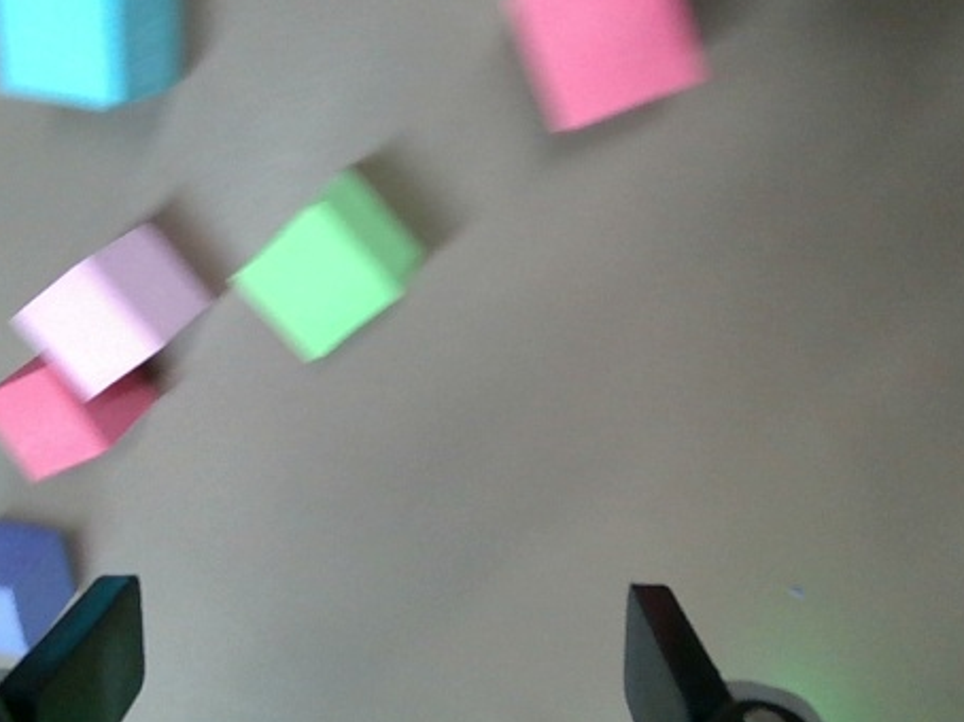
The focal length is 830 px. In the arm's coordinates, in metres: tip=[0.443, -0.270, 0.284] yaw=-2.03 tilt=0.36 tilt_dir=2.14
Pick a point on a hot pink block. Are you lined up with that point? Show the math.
Hot pink block: pixel (608, 39)
Going straight down, the gripper lands at: (522, 219)
Offset right in the image ≈ 0.038 m
Offset up in the image ≈ 0.094 m
Image right, in the arm's axes = (cos(yaw), sin(yaw)) = (cos(-2.03), sin(-2.03)) = (-0.443, -0.896)
Image up, in the arm's axes = (-sin(yaw), cos(yaw)) = (0.896, -0.443)
Move = offset right · image right + offset up · image up = 0.038 · (-0.443, -0.896) + 0.094 · (0.896, -0.443) = (0.067, -0.076) m
New position = tip + move = (0.443, -0.270) + (0.067, -0.076) = (0.510, -0.346) m
Length of the move = √(0.067² + (-0.076)²) = 0.101 m
Lined up (within 0.02 m)? 0.101 ≥ 0.02, so no
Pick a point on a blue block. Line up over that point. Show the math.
Blue block: pixel (83, 28)
Going straight down, the gripper lands at: (522, 219)
Offset right in the image ≈ -0.190 m
Offset up in the image ≈ 0.101 m
Image right, in the arm's axes = (cos(yaw), sin(yaw)) = (cos(-2.03), sin(-2.03)) = (-0.443, -0.896)
Image up, in the arm's axes = (-sin(yaw), cos(yaw)) = (0.896, -0.443)
Move = offset right · image right + offset up · image up = -0.190 · (-0.443, -0.896) + 0.101 · (0.896, -0.443) = (0.175, 0.125) m
New position = tip + move = (0.443, -0.270) + (0.175, 0.125) = (0.618, -0.145) m
Length of the move = √(0.175² + 0.125²) = 0.215 m
Lined up before moving (within 0.02 m)? 0.215 ≥ 0.02, so no
